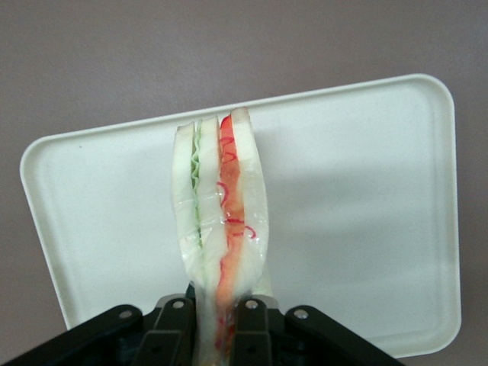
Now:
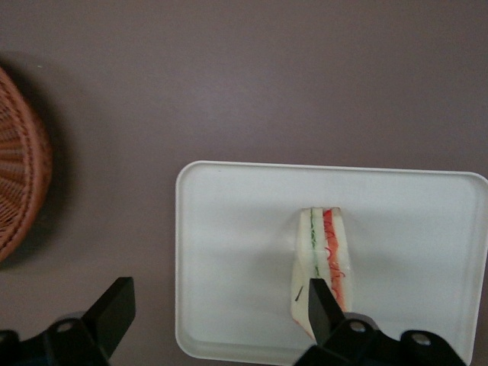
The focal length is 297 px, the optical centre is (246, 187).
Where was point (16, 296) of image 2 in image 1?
out of view
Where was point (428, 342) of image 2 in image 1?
on the gripper
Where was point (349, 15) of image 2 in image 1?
out of view
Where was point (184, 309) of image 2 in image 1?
hidden
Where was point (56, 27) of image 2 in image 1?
out of view
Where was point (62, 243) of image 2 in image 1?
out of view
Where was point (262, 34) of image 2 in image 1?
out of view
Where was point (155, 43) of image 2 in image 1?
out of view
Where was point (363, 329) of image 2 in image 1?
on the gripper
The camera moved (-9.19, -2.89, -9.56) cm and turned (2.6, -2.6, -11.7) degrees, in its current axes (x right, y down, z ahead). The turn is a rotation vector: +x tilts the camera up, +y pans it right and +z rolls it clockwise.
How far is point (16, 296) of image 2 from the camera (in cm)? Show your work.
Match in image 1: out of view, so can't triangulate
Depth ≈ 41.6 cm
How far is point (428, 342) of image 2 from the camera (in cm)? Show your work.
Match in image 1: it moves with the camera, so can't triangulate
Depth ≈ 9.2 cm
